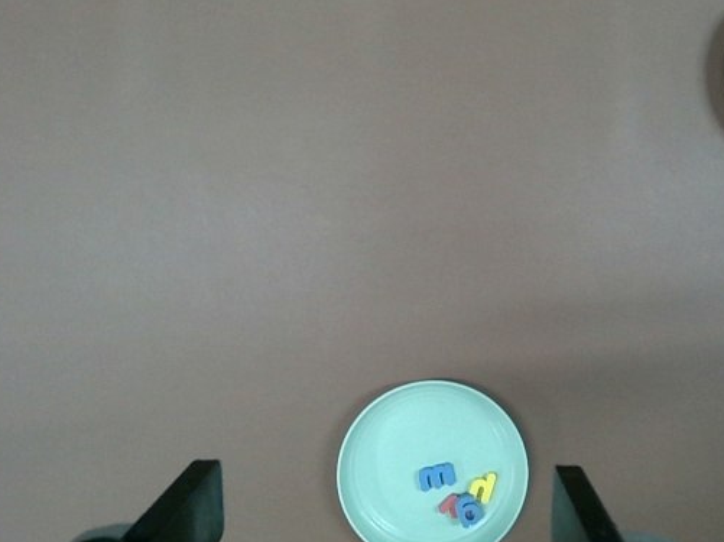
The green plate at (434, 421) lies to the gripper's right.
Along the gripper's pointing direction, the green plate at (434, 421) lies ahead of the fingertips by 0.430 m.
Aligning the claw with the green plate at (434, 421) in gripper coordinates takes 0.021 m right and 0.126 m down.
